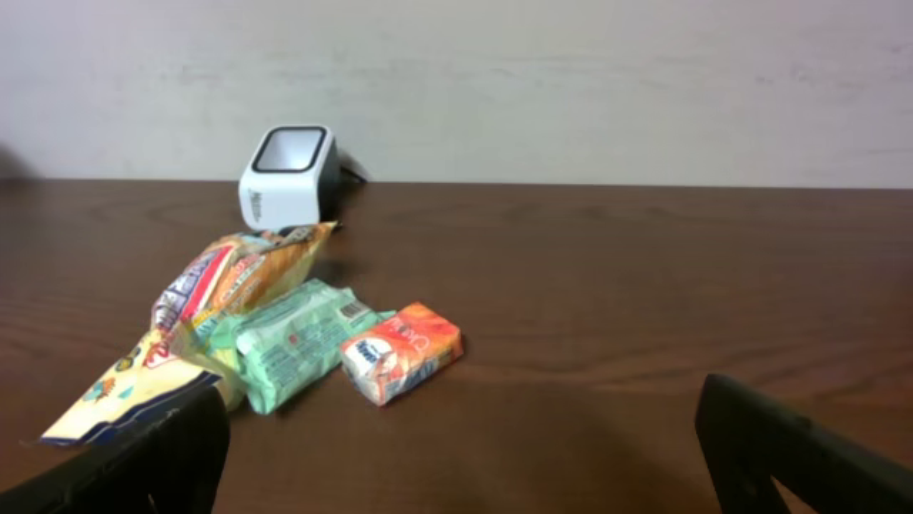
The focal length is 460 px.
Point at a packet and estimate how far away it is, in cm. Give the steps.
Pixel: (394, 356)
Opposite edges: (352, 380), (449, 323)
Apparent size = sqrt((449 - 352)^2 + (380 - 323)^2) = 113 px
Real size: about 7.6 cm
Distance from the camera = focal length * real size / apparent size = 460 * 7.6 / 113 = 30.9 cm
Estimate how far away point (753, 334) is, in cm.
34.7
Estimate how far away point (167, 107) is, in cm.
60.2
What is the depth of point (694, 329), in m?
0.356
